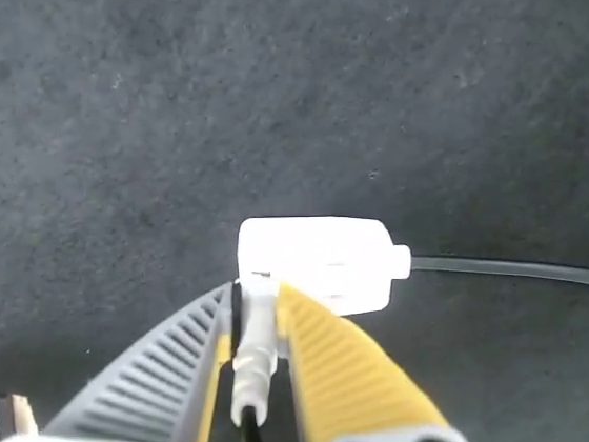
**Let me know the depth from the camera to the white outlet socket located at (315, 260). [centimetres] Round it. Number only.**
15

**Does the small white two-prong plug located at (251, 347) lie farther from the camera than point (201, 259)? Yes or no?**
No

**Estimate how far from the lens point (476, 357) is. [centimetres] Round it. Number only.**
20

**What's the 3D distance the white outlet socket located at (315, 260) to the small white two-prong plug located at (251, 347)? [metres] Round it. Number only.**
0.04

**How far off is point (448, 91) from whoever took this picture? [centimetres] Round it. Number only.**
15

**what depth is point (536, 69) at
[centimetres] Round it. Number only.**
15

